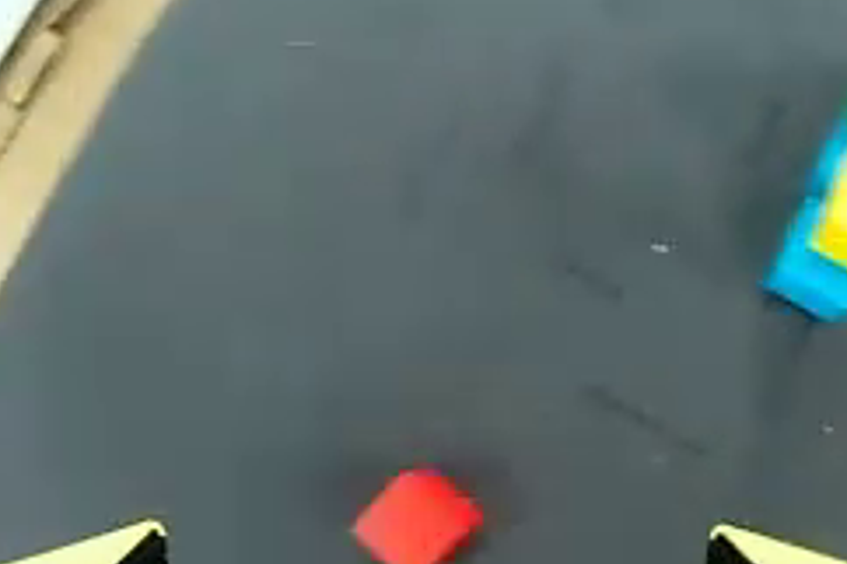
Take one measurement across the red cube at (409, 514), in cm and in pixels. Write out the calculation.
Real size ≈ 3.6 cm
Edges: (381, 486), (453, 558)
Size in pixels = √((453 - 381)² + (558 - 486)²) = 102 px
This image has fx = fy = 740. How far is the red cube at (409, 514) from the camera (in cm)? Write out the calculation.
Depth = focal length · real size / size in pixels = 740 · 3.6 / 102 = 26.1 cm
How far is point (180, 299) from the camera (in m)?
0.325
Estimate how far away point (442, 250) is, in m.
0.296
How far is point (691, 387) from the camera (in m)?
0.260
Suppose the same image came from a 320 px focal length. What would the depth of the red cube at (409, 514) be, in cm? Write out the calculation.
Depth = focal length · real size / size in pixels = 320 · 3.6 / 102 = 11.3 cm
